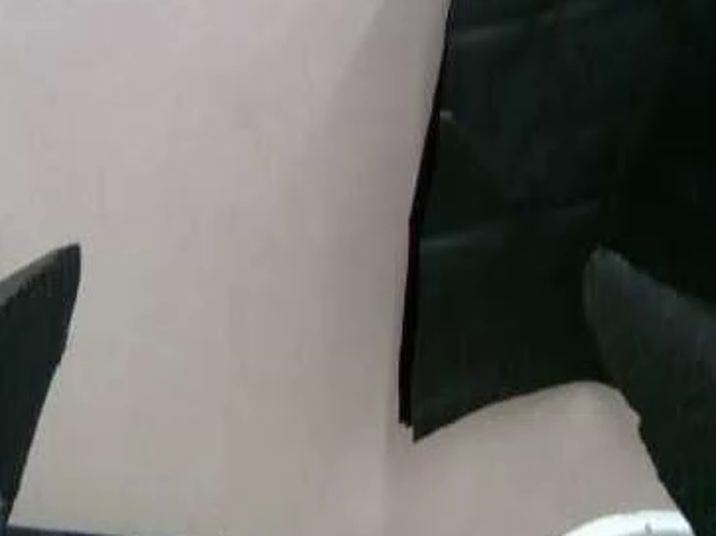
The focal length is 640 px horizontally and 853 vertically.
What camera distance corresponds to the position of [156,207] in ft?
1.518

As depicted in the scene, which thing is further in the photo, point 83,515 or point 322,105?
point 83,515

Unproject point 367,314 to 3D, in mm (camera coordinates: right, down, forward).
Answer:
(7, 27, 502)

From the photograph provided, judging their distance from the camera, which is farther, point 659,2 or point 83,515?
point 83,515

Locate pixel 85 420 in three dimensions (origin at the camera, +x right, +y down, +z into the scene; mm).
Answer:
(-232, 98, 523)

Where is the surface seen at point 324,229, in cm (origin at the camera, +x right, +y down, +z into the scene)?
(-2.5, -2.1, 47.6)

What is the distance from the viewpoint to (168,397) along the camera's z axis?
51.8 centimetres

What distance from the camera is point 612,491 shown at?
570 millimetres

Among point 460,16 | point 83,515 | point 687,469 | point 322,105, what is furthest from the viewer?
point 83,515

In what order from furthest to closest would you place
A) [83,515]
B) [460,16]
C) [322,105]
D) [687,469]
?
[83,515] → [322,105] → [460,16] → [687,469]

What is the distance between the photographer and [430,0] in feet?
1.402

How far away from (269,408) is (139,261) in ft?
0.461

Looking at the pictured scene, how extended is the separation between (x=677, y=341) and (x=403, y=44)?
1.160 feet

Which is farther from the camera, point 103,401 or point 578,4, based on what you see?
point 103,401

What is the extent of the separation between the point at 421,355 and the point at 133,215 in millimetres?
223

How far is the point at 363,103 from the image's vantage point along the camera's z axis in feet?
1.465

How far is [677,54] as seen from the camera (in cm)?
42.5

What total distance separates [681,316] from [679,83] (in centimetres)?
37.3

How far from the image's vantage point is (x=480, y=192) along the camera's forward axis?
1.357ft

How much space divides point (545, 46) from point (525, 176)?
0.200ft

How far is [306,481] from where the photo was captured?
0.553 meters

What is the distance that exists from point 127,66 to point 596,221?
0.330 metres

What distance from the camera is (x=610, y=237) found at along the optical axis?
464 millimetres
